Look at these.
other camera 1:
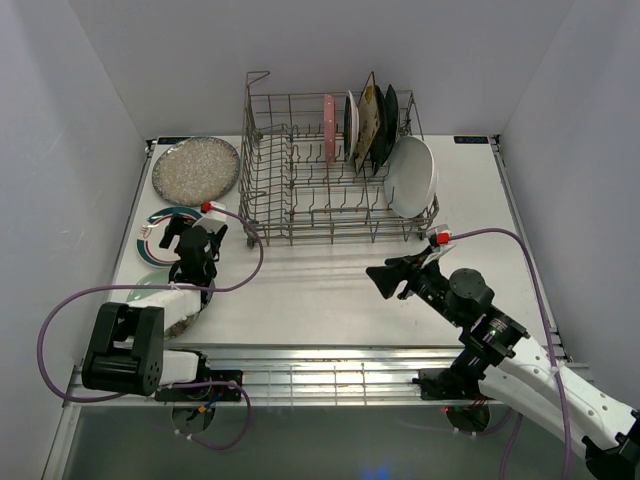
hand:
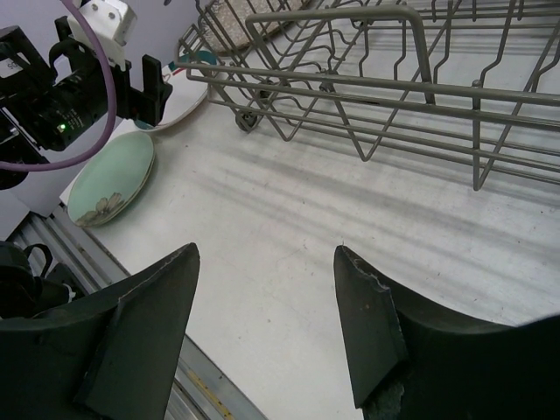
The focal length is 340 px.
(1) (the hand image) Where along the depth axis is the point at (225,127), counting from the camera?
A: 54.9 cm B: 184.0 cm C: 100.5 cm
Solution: A
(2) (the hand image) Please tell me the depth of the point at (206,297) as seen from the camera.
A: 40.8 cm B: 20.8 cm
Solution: A
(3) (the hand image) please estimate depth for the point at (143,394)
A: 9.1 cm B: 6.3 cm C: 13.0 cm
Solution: A
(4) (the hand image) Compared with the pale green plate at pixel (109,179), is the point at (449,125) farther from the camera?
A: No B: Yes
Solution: A
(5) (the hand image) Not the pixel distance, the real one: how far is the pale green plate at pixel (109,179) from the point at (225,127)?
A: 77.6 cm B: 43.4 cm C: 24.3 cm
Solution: C
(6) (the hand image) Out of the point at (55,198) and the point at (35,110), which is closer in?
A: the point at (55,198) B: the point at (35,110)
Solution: B
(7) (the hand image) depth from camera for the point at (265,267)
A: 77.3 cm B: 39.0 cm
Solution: B
